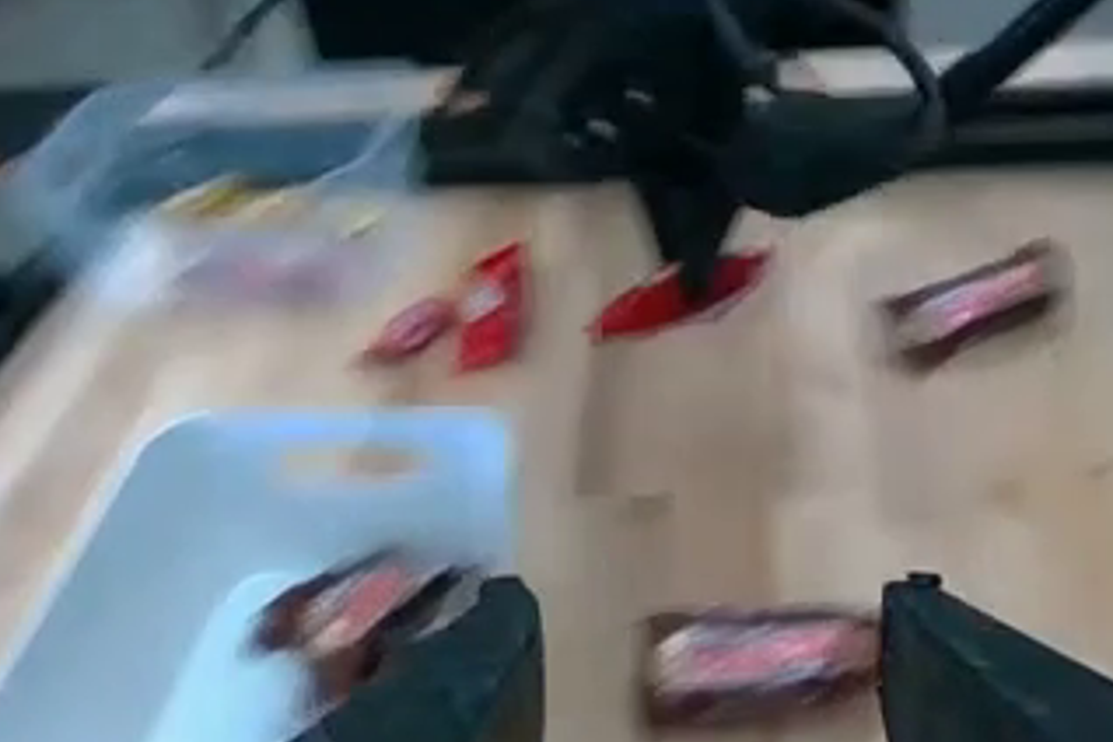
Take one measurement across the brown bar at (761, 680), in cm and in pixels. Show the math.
Real size: about 3.7 cm
Edges: (759, 612), (763, 720)
Apparent size = sqrt((763 - 759)^2 + (720 - 612)^2) = 108 px
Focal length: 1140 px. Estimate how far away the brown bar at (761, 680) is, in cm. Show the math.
Distance from the camera = focal length * real size / apparent size = 1140 * 3.7 / 108 = 39.1 cm
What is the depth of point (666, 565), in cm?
45.5
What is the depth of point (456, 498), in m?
0.425
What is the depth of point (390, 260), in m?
0.644
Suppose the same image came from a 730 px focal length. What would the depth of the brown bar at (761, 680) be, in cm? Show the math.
Distance from the camera = focal length * real size / apparent size = 730 * 3.7 / 108 = 25.0 cm
